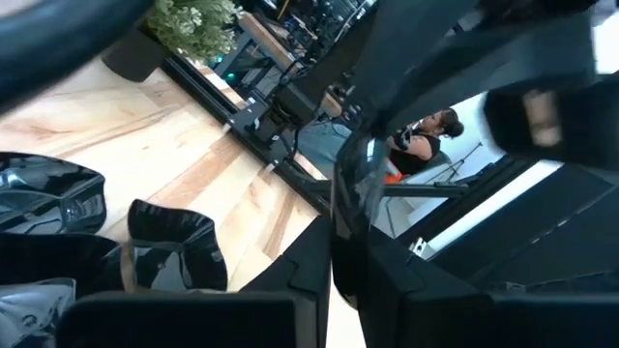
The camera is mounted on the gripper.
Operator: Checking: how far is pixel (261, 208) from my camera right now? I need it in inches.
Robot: 19.0 in.
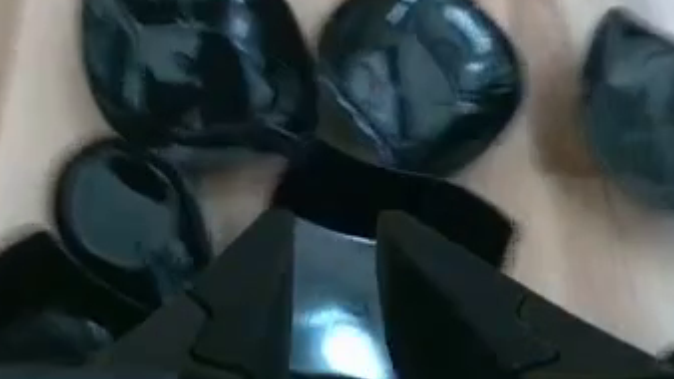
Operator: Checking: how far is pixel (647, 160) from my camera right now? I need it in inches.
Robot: 11.1 in.
